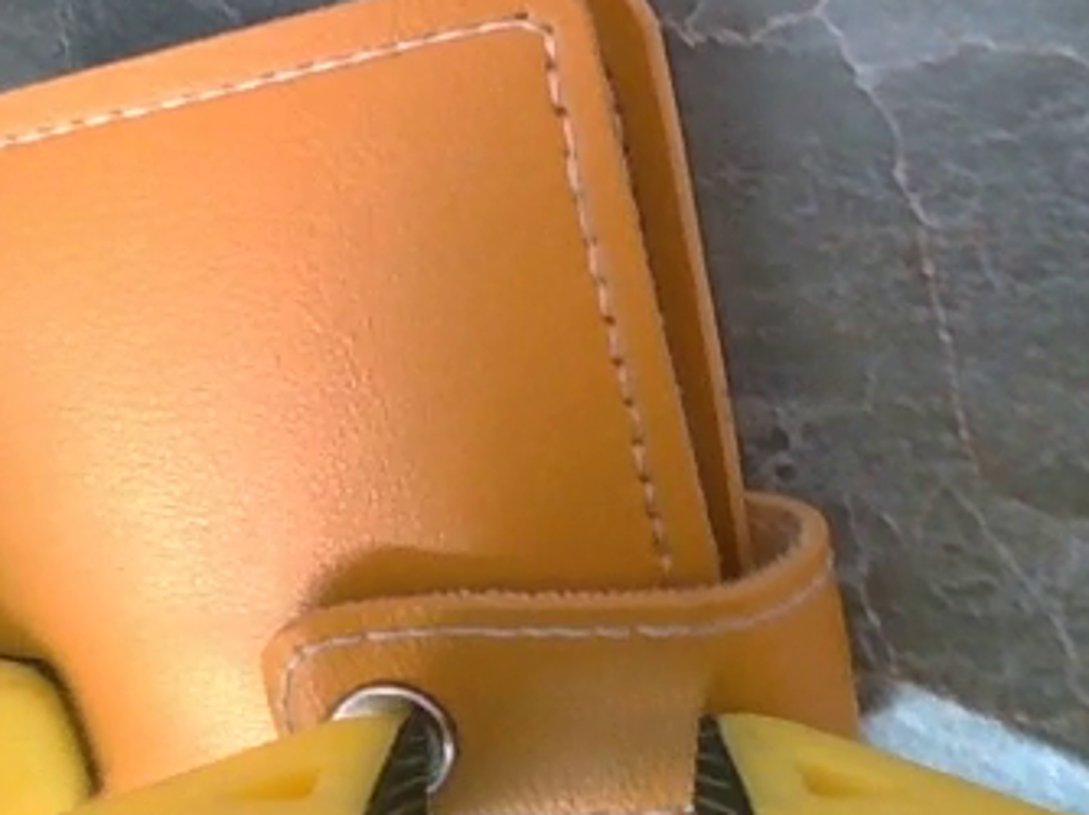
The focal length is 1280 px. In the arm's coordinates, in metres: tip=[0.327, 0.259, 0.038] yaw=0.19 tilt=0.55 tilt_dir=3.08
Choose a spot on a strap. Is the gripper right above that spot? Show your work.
Strap: pixel (575, 663)
Going straight down, the gripper lands at: (559, 771)
Error right in the picture ≈ 0.001 m
Error up in the picture ≈ 0.009 m
Picture right, in the arm's axes = (cos(yaw), sin(yaw)) = (cos(0.19), sin(0.19)) = (0.982, 0.189)
Picture up, in the arm's axes = (-sin(yaw), cos(yaw)) = (-0.189, 0.982)
Move = error right · picture right + error up · picture up = 0.001 · (0.982, 0.189) + 0.009 · (-0.189, 0.982) = (-0.001, 0.009) m
New position = tip + move = (0.327, 0.259) + (-0.001, 0.009) = (0.326, 0.268) m
Distance to move = √((-0.001)² + 0.009²) = 0.009 m
Lined up (within 0.02 m)? 0.009 < 0.02, so yes
